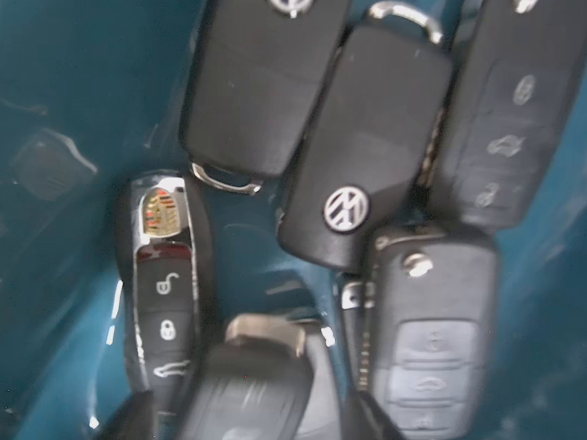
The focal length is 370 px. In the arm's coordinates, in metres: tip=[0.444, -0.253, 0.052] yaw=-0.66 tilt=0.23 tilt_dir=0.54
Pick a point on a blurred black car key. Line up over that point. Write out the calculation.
Blurred black car key: at (236, 420)
Going straight down, the gripper lands at: (253, 403)
Gap right in the picture ≈ -0.005 m
Gap up in the picture ≈ -0.004 m
Picture right, in the arm's axes = (cos(yaw), sin(yaw)) = (cos(-0.66), sin(-0.66)) = (0.790, -0.613)
Picture up, in the arm's axes = (-sin(yaw), cos(yaw)) = (0.613, 0.790)
Move = gap right · picture right + gap up · picture up = -0.005 · (0.790, -0.613) + (-0.004) · (0.613, 0.790) = (-0.006, 0.000) m
New position = tip + move = (0.444, -0.253) + (-0.006, 0.000) = (0.438, -0.253) m
Length of the move = √((-0.006)² + 0.000²) = 0.006 m
Lined up before moving (within 0.02 m)? 0.006 < 0.02, so yes
